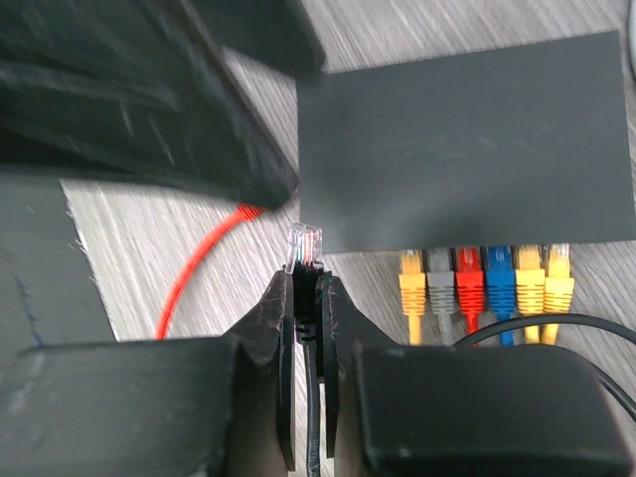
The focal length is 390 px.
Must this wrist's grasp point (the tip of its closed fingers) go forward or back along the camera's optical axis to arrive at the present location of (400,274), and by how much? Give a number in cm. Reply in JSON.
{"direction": "forward", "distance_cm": 5.4}

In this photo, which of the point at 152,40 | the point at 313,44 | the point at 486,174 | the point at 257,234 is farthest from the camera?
the point at 257,234

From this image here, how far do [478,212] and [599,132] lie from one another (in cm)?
6.4

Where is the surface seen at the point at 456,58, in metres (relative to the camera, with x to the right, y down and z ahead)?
(0.069, -0.090, 0.194)

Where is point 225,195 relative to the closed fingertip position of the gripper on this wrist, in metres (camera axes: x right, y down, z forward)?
(-0.020, -0.028, -0.054)

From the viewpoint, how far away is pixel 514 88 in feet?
0.613

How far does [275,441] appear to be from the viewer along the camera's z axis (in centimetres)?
7.0

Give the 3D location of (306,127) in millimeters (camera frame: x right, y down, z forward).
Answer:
(-7, -59, 210)

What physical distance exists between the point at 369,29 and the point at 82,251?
244 mm

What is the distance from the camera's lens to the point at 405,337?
217 millimetres

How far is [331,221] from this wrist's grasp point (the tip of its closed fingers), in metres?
0.062

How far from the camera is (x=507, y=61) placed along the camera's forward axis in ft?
0.617

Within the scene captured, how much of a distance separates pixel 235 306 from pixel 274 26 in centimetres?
16.3

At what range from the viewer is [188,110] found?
0.079 metres

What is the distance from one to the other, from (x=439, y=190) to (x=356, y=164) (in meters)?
0.044

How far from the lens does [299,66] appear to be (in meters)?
0.145

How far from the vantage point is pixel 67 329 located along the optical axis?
273 mm

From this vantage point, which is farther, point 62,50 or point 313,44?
point 313,44

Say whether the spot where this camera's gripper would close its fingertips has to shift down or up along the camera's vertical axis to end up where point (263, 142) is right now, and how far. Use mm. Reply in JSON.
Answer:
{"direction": "up", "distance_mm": 39}

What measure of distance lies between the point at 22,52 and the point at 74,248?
242mm

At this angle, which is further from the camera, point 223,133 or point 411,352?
point 223,133

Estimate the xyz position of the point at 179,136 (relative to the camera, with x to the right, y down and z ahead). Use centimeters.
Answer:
(-3.0, -2.2, 8.4)

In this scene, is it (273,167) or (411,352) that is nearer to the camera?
(411,352)

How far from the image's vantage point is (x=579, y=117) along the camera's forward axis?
0.588 feet

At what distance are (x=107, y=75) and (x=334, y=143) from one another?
0.142 metres

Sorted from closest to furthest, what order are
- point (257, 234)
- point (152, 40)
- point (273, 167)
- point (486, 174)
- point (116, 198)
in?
1. point (152, 40)
2. point (273, 167)
3. point (486, 174)
4. point (257, 234)
5. point (116, 198)

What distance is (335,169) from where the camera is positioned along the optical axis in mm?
206
